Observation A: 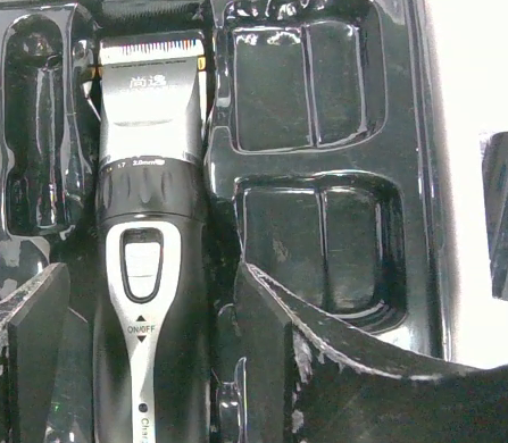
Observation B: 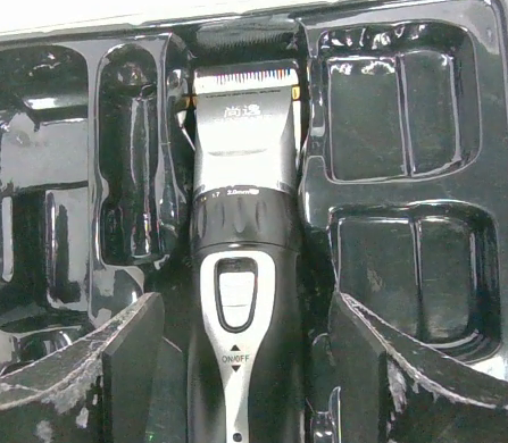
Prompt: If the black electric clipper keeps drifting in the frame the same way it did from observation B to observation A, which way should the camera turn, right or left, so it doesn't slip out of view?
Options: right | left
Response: left

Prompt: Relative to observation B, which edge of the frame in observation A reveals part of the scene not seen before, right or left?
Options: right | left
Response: right

